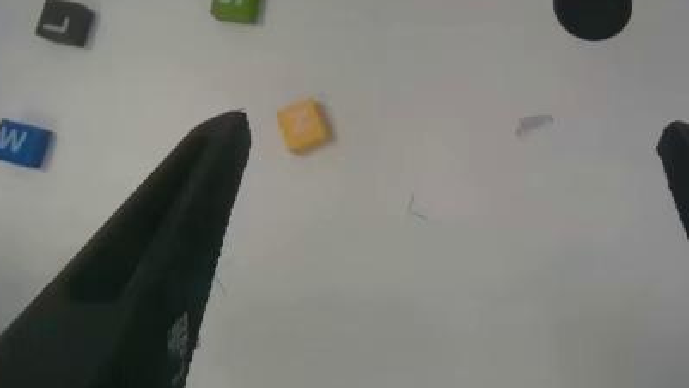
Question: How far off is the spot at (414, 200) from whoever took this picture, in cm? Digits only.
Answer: 39.9

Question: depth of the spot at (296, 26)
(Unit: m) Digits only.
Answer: 0.421

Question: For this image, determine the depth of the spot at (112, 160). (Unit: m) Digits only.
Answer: 0.431

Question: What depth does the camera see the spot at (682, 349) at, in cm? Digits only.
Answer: 36.7

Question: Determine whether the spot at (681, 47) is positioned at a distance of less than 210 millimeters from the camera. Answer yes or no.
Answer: No.

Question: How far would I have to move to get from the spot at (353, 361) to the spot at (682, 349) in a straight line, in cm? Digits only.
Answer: 22.9

